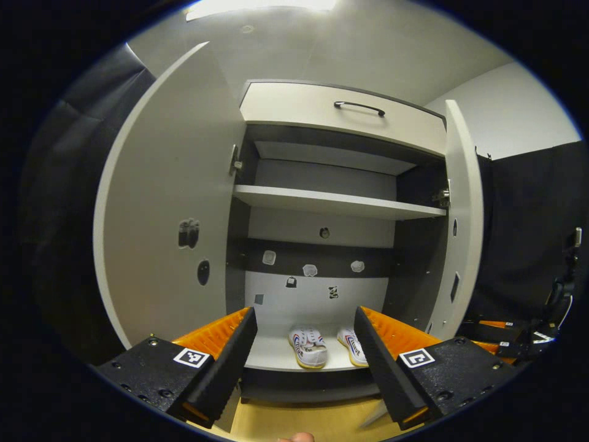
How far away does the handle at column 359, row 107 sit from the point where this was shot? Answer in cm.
37.0
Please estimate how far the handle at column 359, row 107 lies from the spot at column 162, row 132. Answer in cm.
41.6
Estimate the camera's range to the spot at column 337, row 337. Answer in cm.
51.5
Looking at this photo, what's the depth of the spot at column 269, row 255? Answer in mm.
623
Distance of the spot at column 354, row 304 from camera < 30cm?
nope
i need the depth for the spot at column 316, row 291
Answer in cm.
61.7
